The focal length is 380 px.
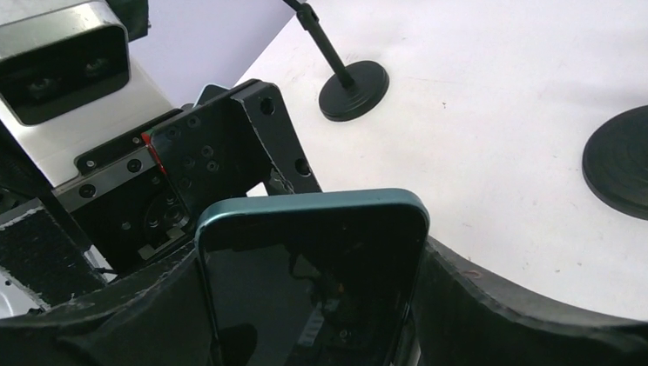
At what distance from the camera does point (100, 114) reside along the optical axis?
15.7 cm

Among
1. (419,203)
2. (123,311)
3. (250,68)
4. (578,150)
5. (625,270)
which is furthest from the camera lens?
(250,68)

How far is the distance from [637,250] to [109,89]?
370 millimetres

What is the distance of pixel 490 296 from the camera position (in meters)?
0.08

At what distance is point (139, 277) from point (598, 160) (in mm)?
378

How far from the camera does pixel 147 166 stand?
6.07 inches

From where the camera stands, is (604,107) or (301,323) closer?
(301,323)

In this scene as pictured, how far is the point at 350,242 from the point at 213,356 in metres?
0.06

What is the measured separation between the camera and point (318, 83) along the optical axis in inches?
25.34

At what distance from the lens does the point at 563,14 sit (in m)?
0.46

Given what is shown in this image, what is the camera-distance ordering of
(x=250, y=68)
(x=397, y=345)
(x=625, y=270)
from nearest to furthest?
1. (x=397, y=345)
2. (x=625, y=270)
3. (x=250, y=68)

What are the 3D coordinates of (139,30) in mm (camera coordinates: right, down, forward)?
(-83, -68, 169)

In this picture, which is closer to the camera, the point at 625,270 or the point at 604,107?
the point at 625,270

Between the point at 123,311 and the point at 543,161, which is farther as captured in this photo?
the point at 543,161

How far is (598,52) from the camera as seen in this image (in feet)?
1.33

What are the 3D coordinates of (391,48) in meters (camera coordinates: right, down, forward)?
(0.106, -0.213, 0.596)

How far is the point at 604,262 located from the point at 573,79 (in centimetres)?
20.9

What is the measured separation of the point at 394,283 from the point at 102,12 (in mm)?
134

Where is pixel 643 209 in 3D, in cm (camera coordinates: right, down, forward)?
(25.5, 2.1, 29.7)

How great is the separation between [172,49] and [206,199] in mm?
696

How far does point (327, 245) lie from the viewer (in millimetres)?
112

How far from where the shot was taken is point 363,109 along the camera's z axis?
53.8 cm

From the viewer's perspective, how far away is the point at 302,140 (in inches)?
22.85
